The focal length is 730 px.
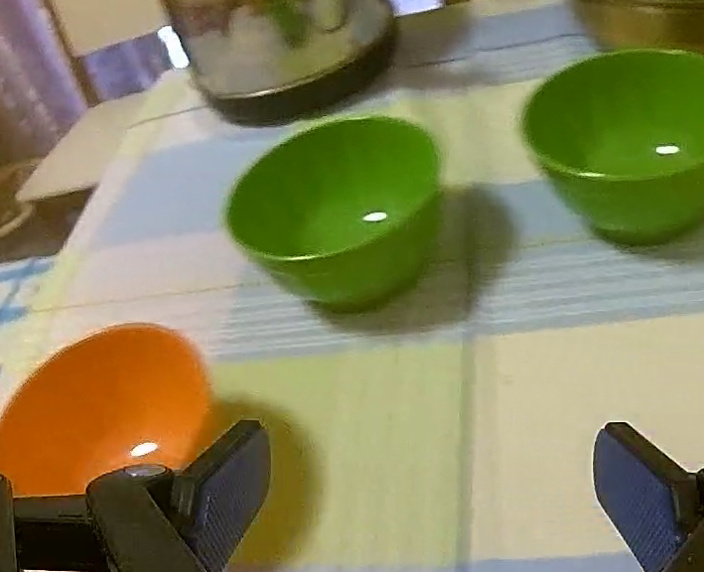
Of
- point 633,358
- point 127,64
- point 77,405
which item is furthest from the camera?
point 127,64

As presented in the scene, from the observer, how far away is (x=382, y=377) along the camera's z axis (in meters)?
0.458

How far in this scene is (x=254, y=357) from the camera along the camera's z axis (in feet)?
1.661

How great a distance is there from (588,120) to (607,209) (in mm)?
110

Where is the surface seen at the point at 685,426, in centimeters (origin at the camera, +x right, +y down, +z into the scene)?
(17.3, 7.5, 35.8)

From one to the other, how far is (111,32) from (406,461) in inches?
64.46

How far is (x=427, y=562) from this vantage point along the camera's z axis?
35.9 centimetres

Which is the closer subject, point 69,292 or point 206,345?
point 206,345

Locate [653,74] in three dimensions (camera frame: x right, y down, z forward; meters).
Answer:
(0.212, -0.149, 0.481)

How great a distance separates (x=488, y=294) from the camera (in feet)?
1.567

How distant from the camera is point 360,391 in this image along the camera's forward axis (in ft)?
1.491

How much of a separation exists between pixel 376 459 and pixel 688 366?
183 mm

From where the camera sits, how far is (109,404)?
0.461 m

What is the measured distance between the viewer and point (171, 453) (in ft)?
1.461

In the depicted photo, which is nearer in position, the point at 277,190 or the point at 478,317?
the point at 478,317

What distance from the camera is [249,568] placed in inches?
15.34

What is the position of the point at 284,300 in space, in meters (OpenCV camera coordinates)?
(-0.049, 0.011, 0.540)

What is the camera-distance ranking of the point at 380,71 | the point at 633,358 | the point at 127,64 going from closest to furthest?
1. the point at 633,358
2. the point at 380,71
3. the point at 127,64

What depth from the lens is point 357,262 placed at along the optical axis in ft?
1.457

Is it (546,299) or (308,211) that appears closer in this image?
(546,299)

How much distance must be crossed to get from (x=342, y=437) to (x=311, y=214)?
185 mm

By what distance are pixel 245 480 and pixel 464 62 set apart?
65.0 centimetres

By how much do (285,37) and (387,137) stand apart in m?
0.201
